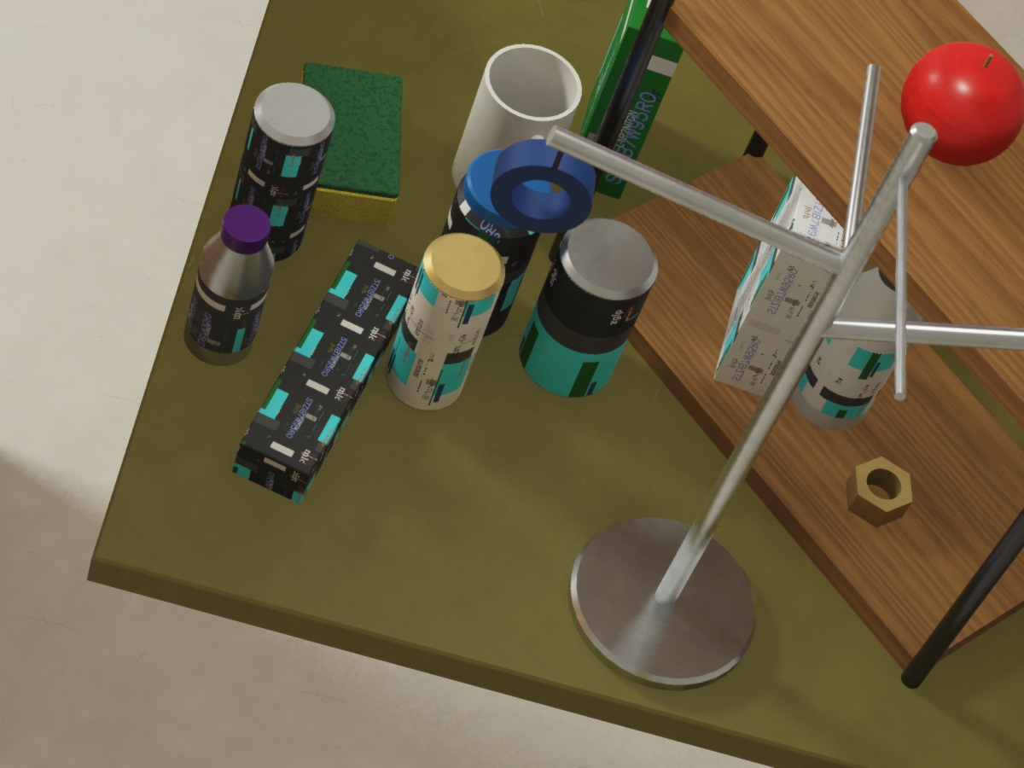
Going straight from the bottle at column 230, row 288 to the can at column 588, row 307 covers 0.23 m.
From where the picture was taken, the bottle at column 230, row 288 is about 1.70 m away.
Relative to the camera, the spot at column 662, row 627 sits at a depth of 1.72 m.
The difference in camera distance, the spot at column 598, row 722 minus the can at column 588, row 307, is 1.00 m.
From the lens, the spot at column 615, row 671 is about 1.70 m away.
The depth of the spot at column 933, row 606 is 1.77 m.
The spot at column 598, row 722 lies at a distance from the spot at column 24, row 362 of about 0.71 m.
